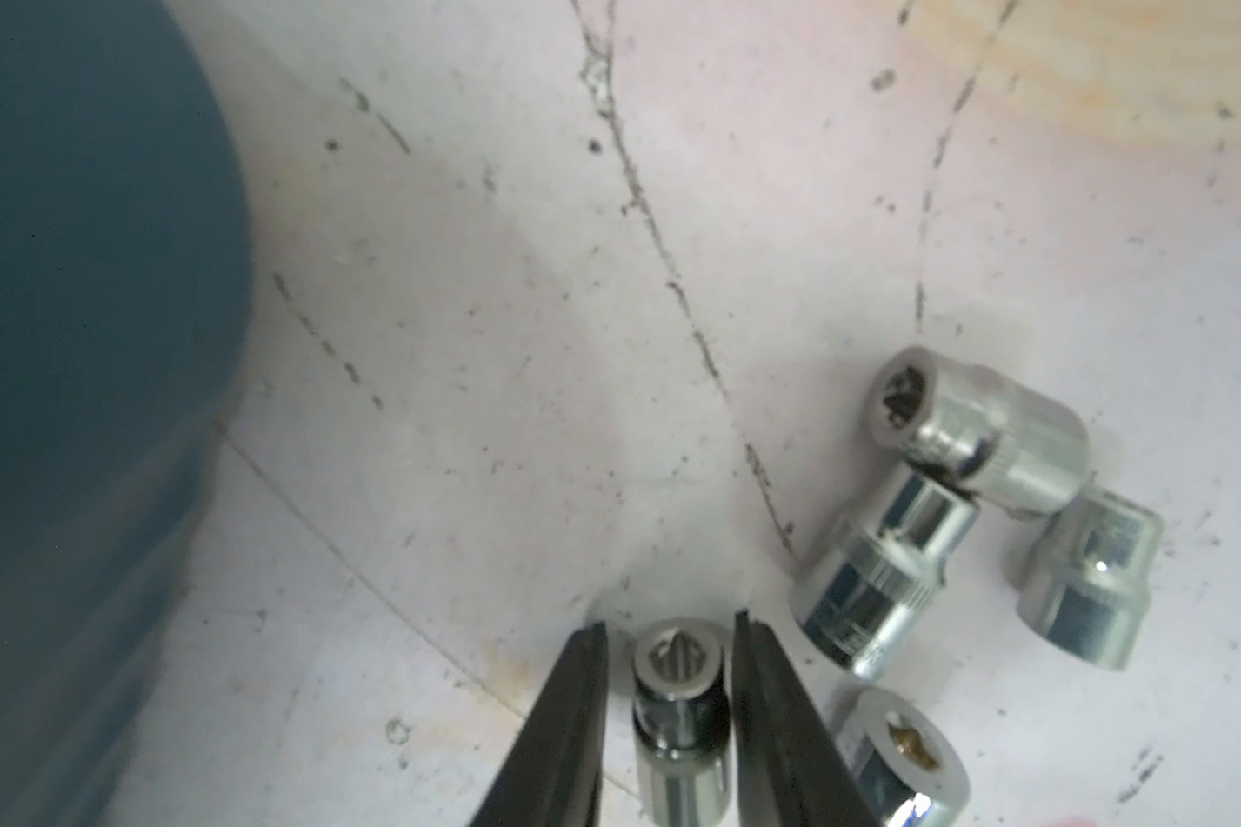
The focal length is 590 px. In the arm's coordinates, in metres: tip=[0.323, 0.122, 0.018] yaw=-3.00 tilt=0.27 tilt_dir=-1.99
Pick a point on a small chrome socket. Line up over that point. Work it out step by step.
Small chrome socket: pixel (682, 728)
Where the gripper would land: (666, 661)
Offset right in the picture ≈ 0.002 m
Offset up in the picture ≈ -0.003 m
Picture right, in the arm's axes = (cos(yaw), sin(yaw)) = (cos(-3.00), sin(-3.00)) = (-0.990, -0.141)
Picture up, in the arm's axes = (-sin(yaw), cos(yaw)) = (0.141, -0.990)
Move = offset right × picture right + offset up × picture up = 0.002 × (-0.990, -0.141) + (-0.003) × (0.141, -0.990) = (-0.002, 0.003) m
Target = tip + move = (0.323, 0.122) + (-0.002, 0.003) = (0.321, 0.125) m
Length of the move = √((-0.002)² + 0.003²) = 0.004 m
Lined up before moving (within 0.02 m)? 0.004 < 0.02, so yes
